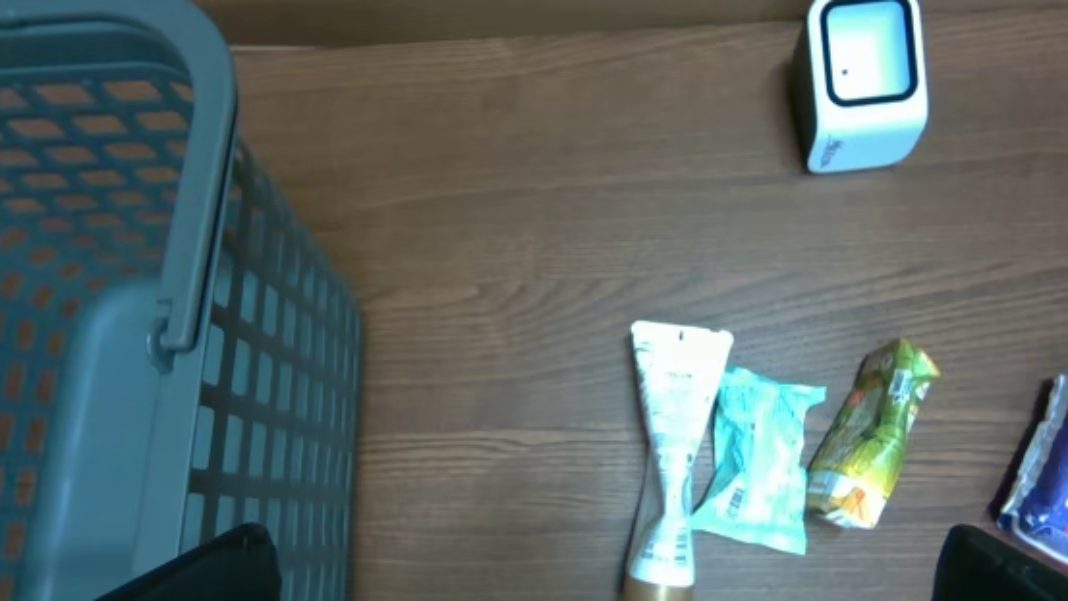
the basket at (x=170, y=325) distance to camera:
22.7 centimetres
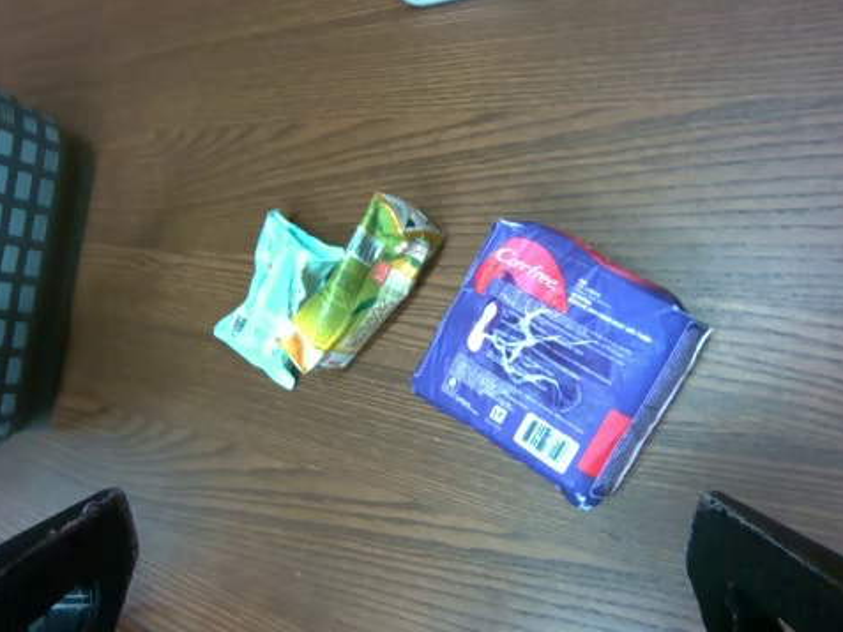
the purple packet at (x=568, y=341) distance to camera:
31.3 centimetres
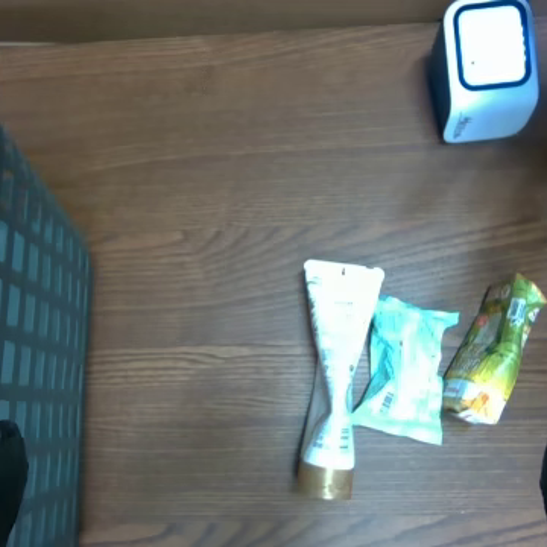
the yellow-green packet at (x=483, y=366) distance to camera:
42.3 centimetres
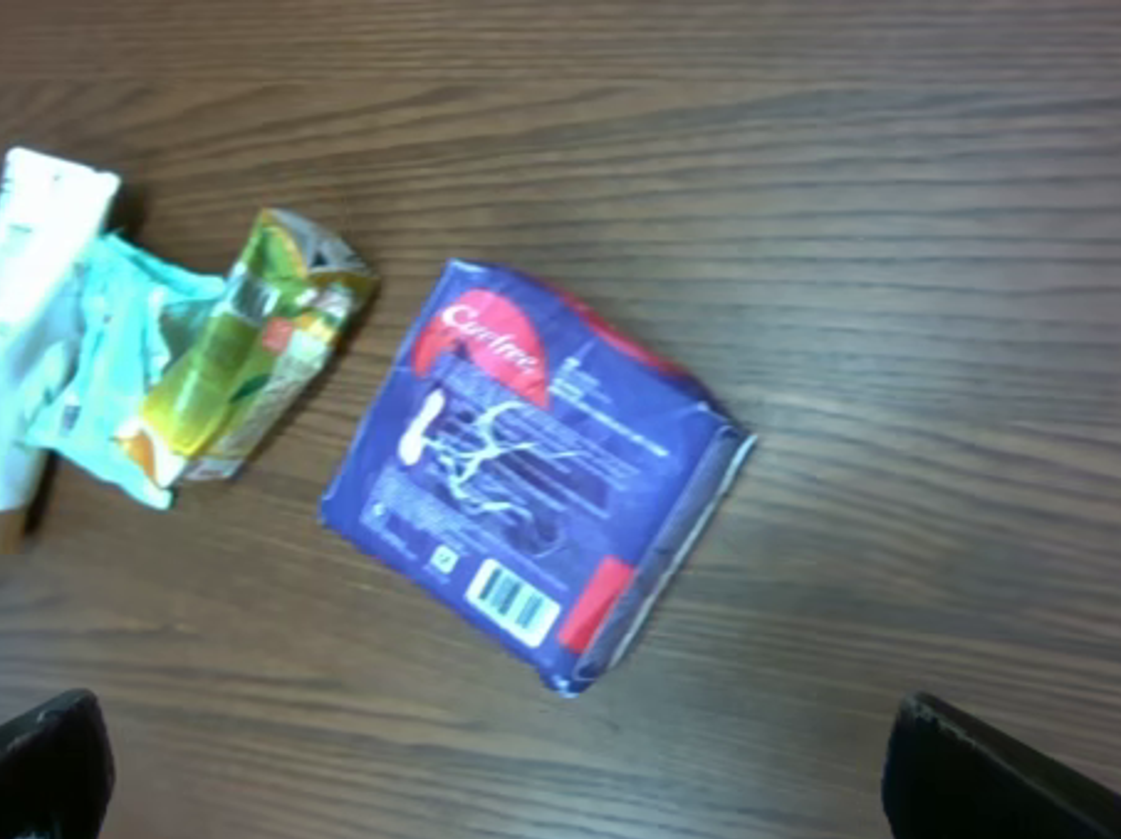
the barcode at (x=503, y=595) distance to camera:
29.5 centimetres
